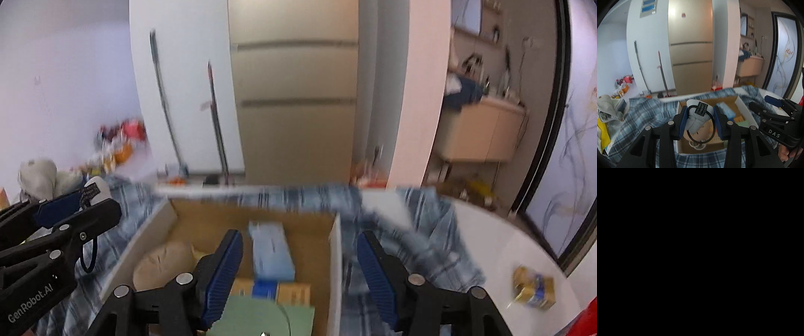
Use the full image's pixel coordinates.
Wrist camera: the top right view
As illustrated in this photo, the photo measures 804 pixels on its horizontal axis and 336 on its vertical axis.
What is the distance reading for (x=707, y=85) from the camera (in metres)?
1.155

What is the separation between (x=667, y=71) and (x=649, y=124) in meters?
1.329

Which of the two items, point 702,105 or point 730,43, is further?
point 730,43

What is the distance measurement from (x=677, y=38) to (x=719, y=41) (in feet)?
2.421

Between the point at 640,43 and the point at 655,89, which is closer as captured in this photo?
the point at 640,43

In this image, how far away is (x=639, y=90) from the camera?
1397mm

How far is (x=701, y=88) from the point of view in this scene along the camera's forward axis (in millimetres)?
1153

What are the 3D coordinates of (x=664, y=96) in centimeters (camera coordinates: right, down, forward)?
(-72.6, 18.3, 150.4)

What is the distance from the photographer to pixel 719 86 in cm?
140.6

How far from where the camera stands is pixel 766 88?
1.509 meters

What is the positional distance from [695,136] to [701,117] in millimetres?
105

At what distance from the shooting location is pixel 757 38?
4.381 ft

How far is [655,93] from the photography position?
60.93 inches

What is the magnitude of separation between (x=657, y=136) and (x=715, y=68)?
151.7 cm

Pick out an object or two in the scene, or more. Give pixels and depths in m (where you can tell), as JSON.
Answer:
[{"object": "open cardboard box", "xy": [714, 146], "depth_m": 0.166}, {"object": "grey bag", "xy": [608, 107]}]

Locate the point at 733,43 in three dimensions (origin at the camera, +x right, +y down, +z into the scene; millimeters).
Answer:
(495, -644, 979)

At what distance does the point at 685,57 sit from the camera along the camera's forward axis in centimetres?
87.0
